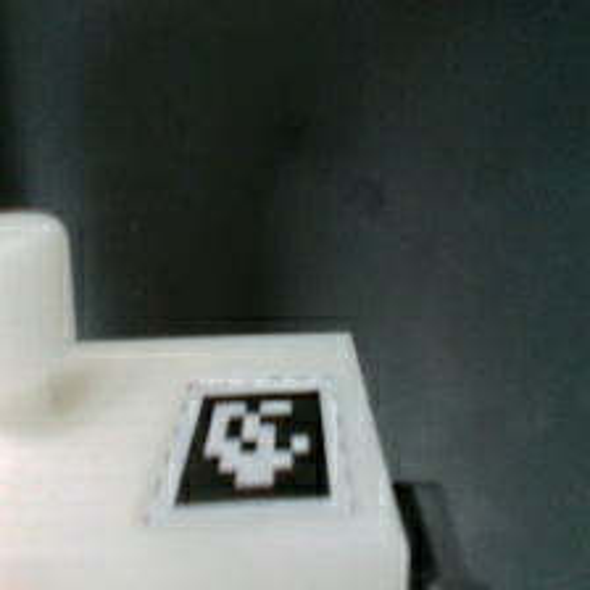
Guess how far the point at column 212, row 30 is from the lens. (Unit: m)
around 0.123 meters
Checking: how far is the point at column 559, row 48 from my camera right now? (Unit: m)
around 0.125 meters
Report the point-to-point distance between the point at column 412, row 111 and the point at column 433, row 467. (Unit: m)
around 0.069 meters
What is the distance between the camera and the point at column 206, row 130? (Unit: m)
around 0.127 meters
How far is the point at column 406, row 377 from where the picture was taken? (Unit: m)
around 0.140 meters
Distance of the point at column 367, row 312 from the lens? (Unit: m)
around 0.137 meters
